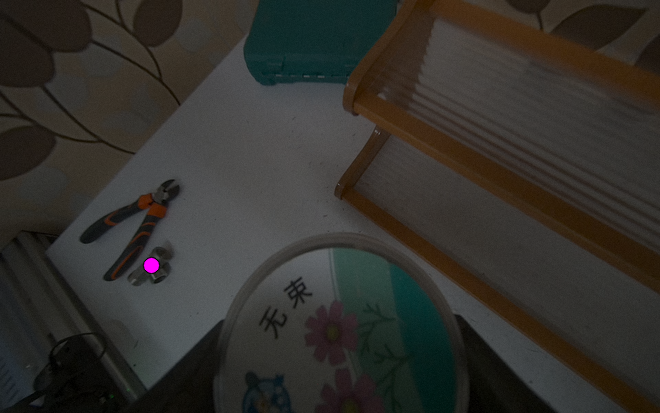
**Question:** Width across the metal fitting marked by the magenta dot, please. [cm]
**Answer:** 3.6 cm

